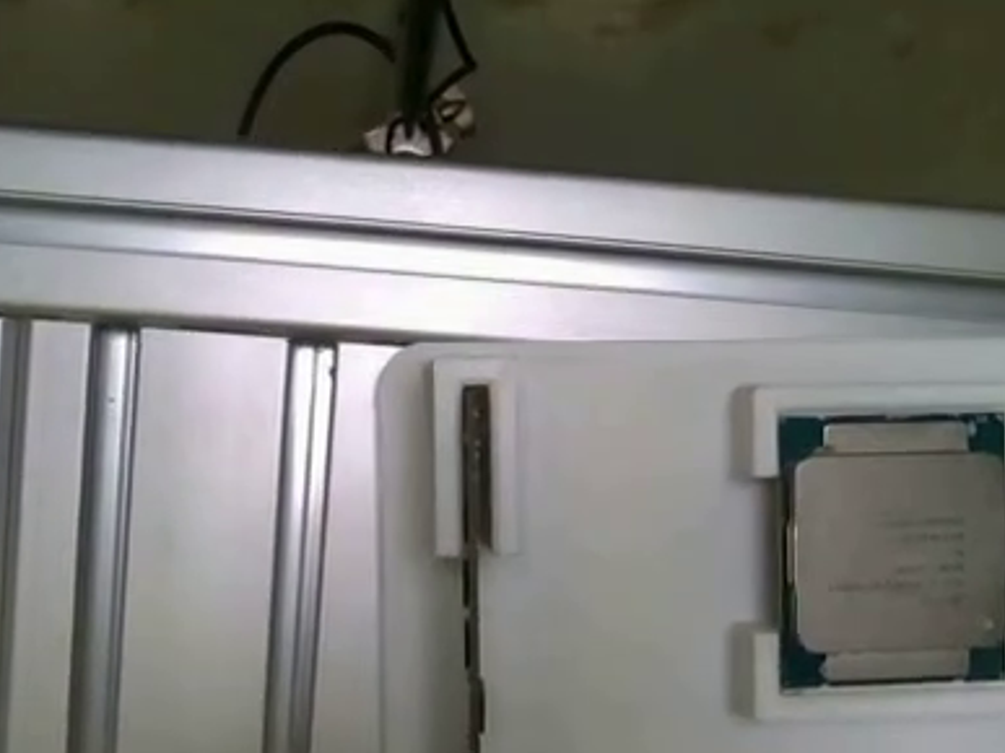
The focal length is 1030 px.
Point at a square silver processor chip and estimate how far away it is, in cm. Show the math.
Location: (899, 556)
Edge pixels: (899, 455), (899, 653)
Span in the image = 653 − 455 = 198 px
Physical span ≈ 3.8 cm
Distance from the camera = focal length × physical span / span in the image = 1030 × 3.8 / 198 = 19.8 cm
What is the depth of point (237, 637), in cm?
21.0
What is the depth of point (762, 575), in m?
0.205
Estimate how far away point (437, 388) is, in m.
0.178
